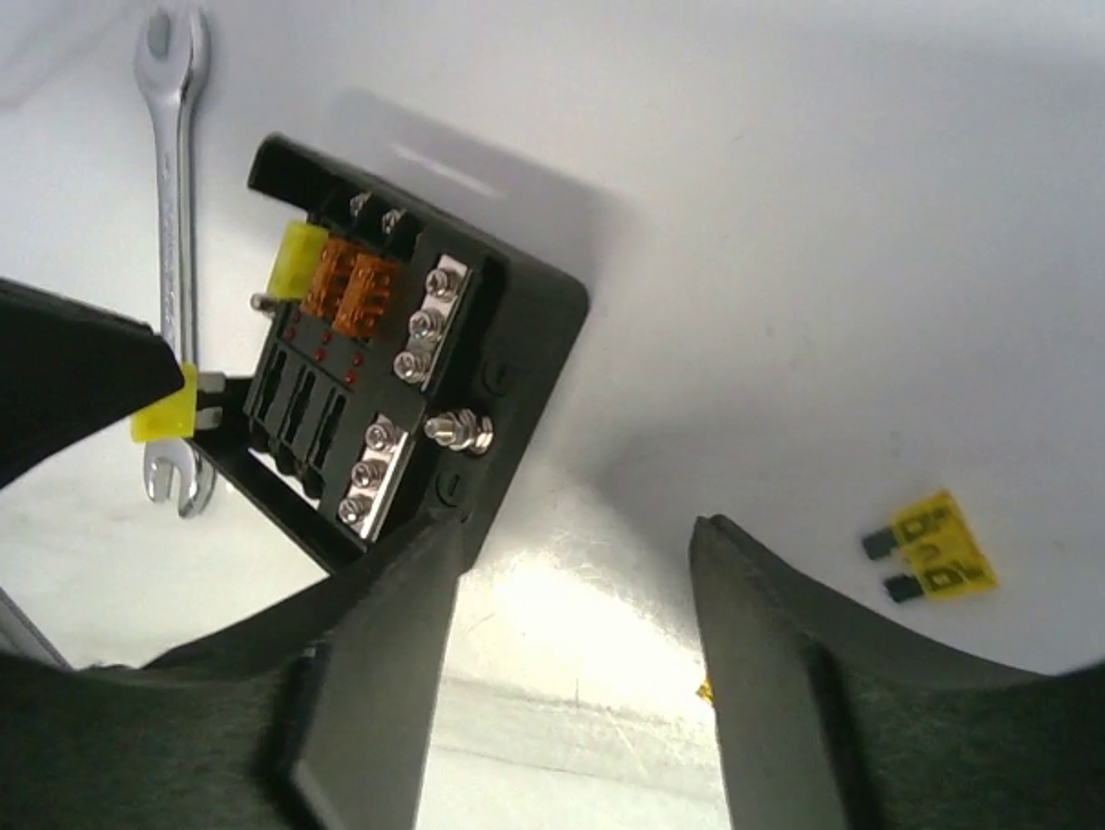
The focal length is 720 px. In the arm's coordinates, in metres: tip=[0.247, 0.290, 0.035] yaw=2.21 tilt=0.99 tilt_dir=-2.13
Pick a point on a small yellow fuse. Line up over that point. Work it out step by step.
Small yellow fuse: pixel (163, 405)
Where the gripper would land: (608, 521)
Error right in the picture ~ -0.083 m
Error up in the picture ~ 0.027 m
Picture right, in the arm's axes = (cos(yaw), sin(yaw)) = (cos(2.21), sin(2.21)) = (-0.597, 0.803)
Picture up, in the arm's axes = (-sin(yaw), cos(yaw)) = (-0.803, -0.597)
Move = error right * picture right + error up * picture up = -0.083 * (-0.597, 0.803) + 0.027 * (-0.803, -0.597) = (0.028, -0.083) m
Goal = tip + move = (0.247, 0.290) + (0.028, -0.083) = (0.275, 0.207) m
Distance to move = sqrt(0.028**2 + (-0.083)**2) = 0.088 m
Lined up already (within 0.02 m)? 0.088 >= 0.02, so no
